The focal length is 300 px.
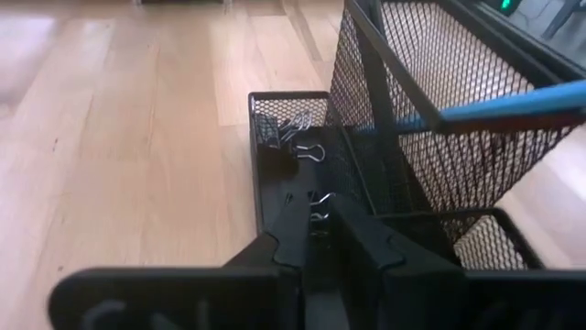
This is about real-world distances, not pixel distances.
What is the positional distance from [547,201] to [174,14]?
1.305 feet

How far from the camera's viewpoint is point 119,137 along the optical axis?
209 millimetres

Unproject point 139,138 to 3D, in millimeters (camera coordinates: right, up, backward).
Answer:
(-108, 18, -210)

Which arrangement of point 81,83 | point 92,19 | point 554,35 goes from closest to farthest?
point 81,83, point 92,19, point 554,35

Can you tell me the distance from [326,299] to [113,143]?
17.2 cm

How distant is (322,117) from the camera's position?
0.209 metres

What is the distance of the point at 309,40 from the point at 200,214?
0.236 meters

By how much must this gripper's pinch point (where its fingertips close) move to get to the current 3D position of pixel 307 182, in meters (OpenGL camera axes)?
(-0.001, 0.007, -0.082)

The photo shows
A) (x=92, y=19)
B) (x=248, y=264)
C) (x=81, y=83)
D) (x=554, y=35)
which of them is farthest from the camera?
(x=554, y=35)

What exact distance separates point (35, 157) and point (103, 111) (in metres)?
0.055

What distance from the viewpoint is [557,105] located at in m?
0.090

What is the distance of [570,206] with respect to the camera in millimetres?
199

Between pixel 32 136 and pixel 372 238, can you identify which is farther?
pixel 32 136

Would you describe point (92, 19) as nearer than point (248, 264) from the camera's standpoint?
No

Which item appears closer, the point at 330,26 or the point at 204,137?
the point at 204,137

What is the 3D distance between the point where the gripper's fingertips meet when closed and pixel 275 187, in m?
0.081

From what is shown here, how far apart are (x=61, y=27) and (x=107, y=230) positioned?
0.268m

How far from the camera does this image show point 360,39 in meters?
0.149

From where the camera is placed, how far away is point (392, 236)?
71 millimetres

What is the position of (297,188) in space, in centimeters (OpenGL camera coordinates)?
(0.3, -1.5, -18.8)

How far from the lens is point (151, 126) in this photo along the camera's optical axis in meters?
0.219

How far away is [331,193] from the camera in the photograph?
0.187 meters

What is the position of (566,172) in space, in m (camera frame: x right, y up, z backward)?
(0.205, -0.006, -0.220)

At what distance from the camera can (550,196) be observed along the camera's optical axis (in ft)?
0.668

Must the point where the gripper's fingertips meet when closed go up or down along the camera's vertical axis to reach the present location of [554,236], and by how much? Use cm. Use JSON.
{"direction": "down", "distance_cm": 2.6}

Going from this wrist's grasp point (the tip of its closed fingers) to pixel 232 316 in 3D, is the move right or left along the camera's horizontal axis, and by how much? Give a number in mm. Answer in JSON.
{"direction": "left", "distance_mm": 18}

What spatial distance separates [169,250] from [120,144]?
0.305ft
